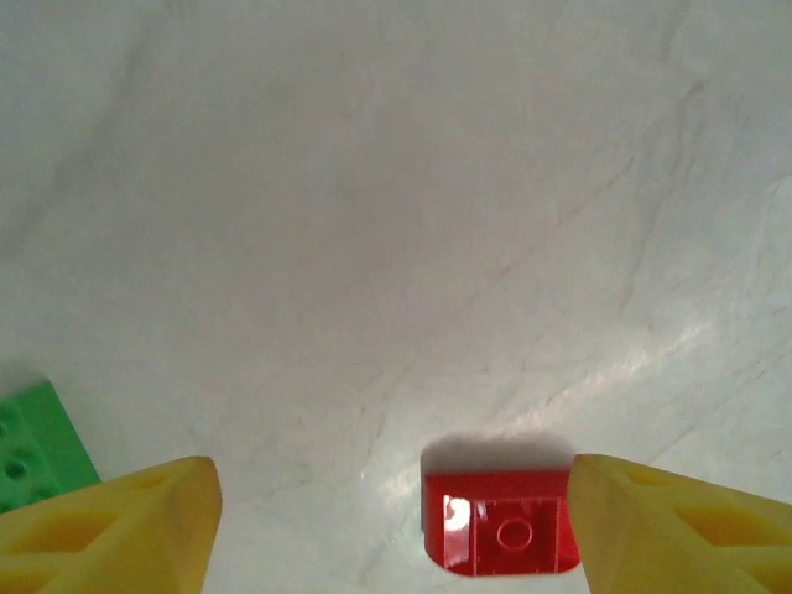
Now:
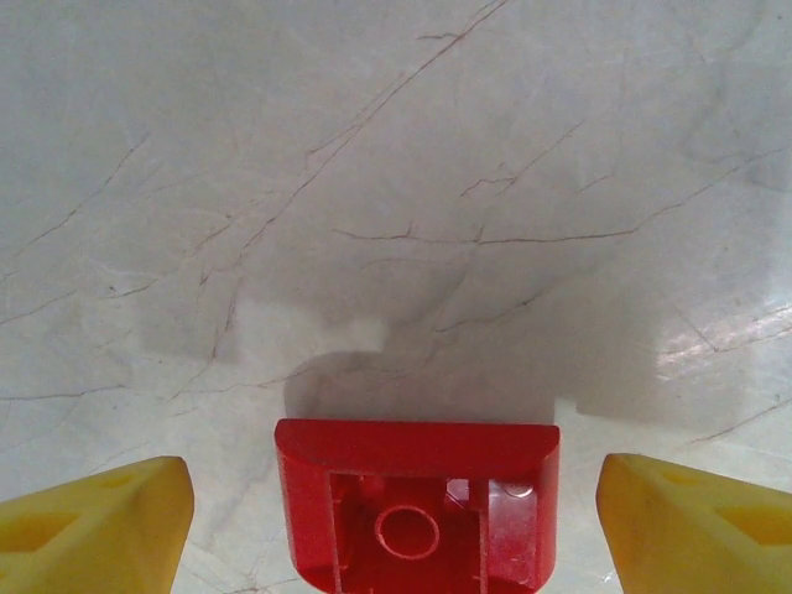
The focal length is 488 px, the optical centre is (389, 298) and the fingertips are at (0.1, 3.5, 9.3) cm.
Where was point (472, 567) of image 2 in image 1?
[551, 551]
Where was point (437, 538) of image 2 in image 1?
[531, 536]
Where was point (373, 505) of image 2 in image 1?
[493, 521]
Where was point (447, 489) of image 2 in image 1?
[537, 506]
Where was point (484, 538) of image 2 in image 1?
[557, 532]
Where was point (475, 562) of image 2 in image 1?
[553, 547]
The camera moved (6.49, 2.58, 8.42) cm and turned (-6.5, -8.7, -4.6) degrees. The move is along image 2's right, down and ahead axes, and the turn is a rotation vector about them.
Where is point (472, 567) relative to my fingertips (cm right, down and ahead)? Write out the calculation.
In image 1: (551, 551)
Lens distortion: small
With the camera's turn undone = (551, 551) rotated by (6.5, 8.7, 4.6) degrees = (607, 512)
Shift in x = 607 - 472 = 135 px
Pixels from centre = 607 - 389 = 218 px
Depth = (focal length × move right - pixels from centre × move ahead) / shift = (488 × 6.49 - 218 × 8.42) / 135 = (3167.12 - 1835.56) / 135 = 1331.56 / 135 = 9.9 cm
Right of the camera = (x - centre x) × depth / focal length = (472 - 389) × 9.9 / 488 = 1.7 cm
Down from the camera = (y - centre y) × depth / focal length = (567 - 298) × 9.9 / 488 = 5.5 cm
Offset = (right, down, depth) - fingertips = (1.7, 5.5, 9.9) - (0.1, 3.5, 9.3) = (1.6, 2.0, 0.6) cm
Would closing now pinch that exact spot? no
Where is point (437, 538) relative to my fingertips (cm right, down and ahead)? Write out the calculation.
In image 1: (531, 536)
Lens distortion: small
With the camera's turn undone = (531, 536) rotated by (6.5, 8.7, 4.6) degrees = (588, 495)
Shift in x = 588 - 437 = 151 px
Pixels from centre = 588 - 389 = 199 px
Depth = (focal length × move right - pixels from centre × move ahead) / shift = (488 × 6.49 - 199 × 8.42) / 151 = (3167.12 - 1675.58) / 151 = 1491.54 / 151 = 9.9 cm
Right of the camera = (x - centre x) × depth / focal length = (437 - 389) × 9.9 / 488 = 1.0 cm
Down from the camera = (y - centre y) × depth / focal length = (538 - 298) × 9.9 / 488 = 4.9 cm
Offset = (right, down, depth) - fingertips = (1.0, 4.9, 9.9) - (0.1, 3.5, 9.3) = (0.9, 1.4, 0.6) cm
Would closing now pinch that exact spot? maybe
